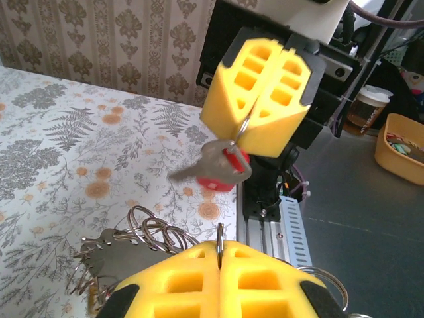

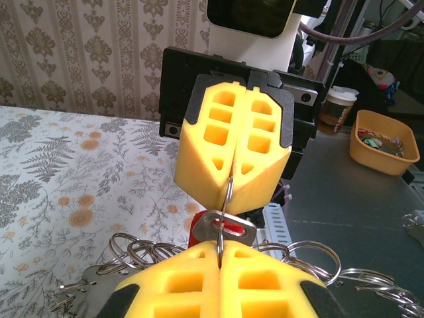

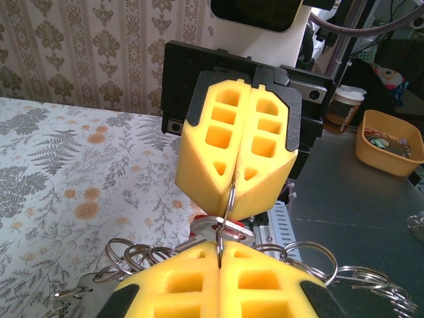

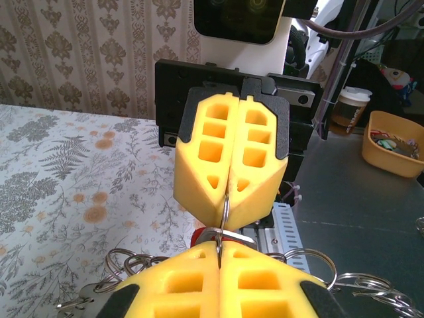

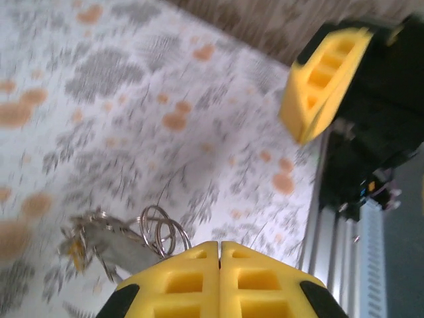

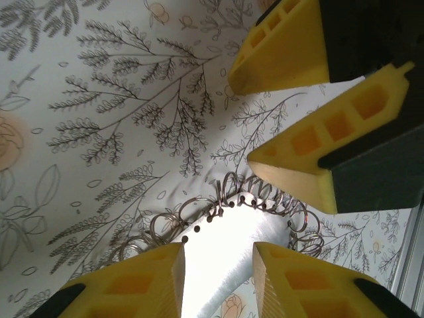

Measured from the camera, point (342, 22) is 5.2 in away.
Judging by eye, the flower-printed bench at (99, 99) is 5.5 in from the camera.
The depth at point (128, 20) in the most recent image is 6.1 in.
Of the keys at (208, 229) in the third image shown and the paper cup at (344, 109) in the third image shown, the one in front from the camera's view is the keys.
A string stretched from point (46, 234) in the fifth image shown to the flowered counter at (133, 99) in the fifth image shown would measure 9.4 in.
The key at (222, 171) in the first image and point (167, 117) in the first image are 22.3 in apart.
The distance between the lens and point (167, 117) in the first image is 26.2 in.
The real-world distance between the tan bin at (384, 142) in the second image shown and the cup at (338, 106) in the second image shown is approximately 7.8 in.
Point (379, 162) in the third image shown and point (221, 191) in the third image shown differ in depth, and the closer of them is point (221, 191) in the third image shown.
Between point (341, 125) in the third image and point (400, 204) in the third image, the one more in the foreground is point (400, 204) in the third image.
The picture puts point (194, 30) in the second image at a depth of 25.5 in.
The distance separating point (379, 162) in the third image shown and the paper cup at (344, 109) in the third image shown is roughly 7.4 in.
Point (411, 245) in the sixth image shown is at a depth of 10.7 in.
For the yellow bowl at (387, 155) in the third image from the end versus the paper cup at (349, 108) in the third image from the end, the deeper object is the paper cup.
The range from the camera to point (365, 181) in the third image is 25.6 in.
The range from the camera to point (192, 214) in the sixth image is 6.3 in.
